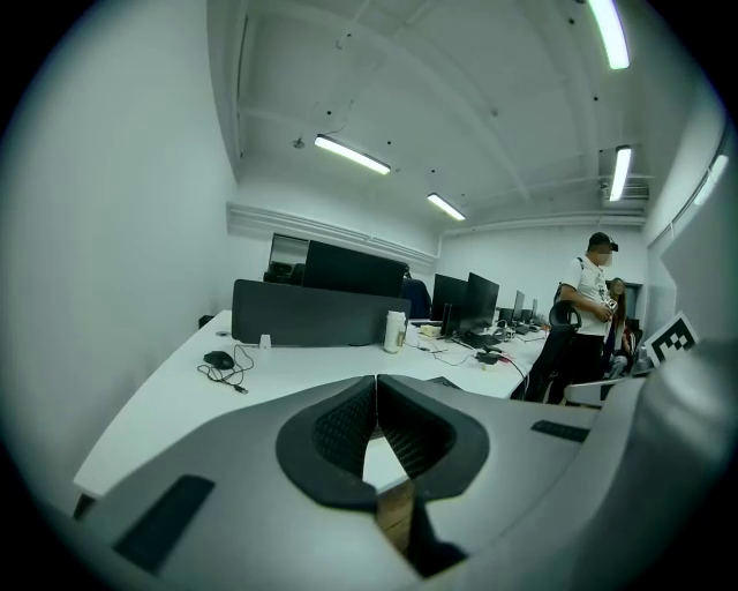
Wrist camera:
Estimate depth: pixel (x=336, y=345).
approximately 76.7 centimetres
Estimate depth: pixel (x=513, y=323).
approximately 167.1 centimetres
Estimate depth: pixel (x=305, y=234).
approximately 327.9 centimetres
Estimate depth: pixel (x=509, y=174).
approximately 246.6 centimetres
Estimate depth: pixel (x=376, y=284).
approximately 100.8 centimetres
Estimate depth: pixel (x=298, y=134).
approximately 217.0 centimetres
